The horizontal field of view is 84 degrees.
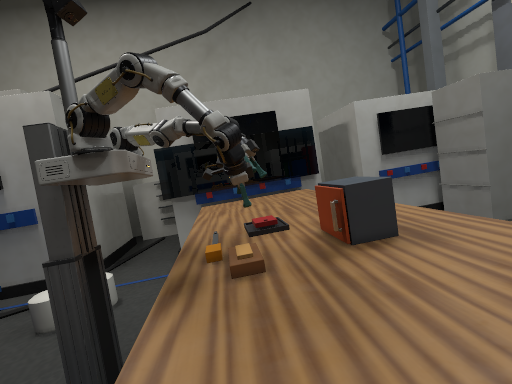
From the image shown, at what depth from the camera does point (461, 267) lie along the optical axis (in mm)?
581

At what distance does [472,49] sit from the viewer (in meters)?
5.444

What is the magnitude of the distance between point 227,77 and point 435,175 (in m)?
4.871

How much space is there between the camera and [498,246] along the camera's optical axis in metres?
0.655

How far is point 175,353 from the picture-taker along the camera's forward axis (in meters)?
0.448

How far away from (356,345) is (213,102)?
3.925m

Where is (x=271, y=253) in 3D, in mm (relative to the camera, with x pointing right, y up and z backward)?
(48, -192, -881)

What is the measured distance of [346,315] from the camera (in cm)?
47.6

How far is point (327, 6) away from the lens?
22.833 feet

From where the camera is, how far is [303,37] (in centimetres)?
692.6

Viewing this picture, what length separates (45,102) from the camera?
3.544 metres

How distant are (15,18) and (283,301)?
28.107ft

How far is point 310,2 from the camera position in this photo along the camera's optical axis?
689.8 cm

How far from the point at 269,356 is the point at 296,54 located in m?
7.518

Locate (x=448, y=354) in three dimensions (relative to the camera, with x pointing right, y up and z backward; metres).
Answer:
(0.241, -0.203, -0.354)

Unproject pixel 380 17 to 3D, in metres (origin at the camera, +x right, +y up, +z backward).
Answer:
(3.153, 4.419, -7.155)

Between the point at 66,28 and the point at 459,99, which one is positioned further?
the point at 66,28

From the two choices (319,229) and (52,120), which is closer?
(319,229)

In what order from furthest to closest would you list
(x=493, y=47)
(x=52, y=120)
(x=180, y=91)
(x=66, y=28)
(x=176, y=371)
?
(x=66, y=28)
(x=493, y=47)
(x=52, y=120)
(x=180, y=91)
(x=176, y=371)

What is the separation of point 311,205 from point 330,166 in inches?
151.87

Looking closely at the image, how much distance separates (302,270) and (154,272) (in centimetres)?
342.1

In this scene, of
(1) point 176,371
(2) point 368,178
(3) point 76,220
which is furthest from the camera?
(3) point 76,220

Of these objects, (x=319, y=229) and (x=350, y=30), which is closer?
(x=319, y=229)
